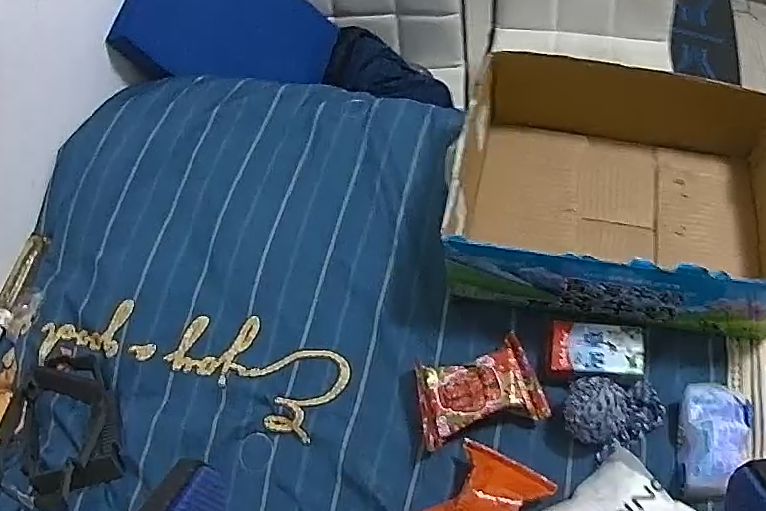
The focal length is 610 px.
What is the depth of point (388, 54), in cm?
114.4
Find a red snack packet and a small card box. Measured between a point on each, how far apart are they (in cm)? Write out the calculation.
Red snack packet: at (479, 390), depth ≈ 52.8 cm
Small card box: at (595, 352), depth ≈ 54.6 cm
Gap across the image ≈ 11.0 cm
Depth gap = 54.6 − 52.8 = 1.8 cm
Straight-line distance = √(gap across the image² + depth gap²) = √(11.0² + 1.8²) = 11.1 cm
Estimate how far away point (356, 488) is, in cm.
50.6
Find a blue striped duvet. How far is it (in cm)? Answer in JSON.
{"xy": [227, 244], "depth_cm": 62.3}
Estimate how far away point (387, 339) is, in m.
0.580
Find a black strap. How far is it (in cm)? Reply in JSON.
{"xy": [68, 433], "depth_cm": 50.8}
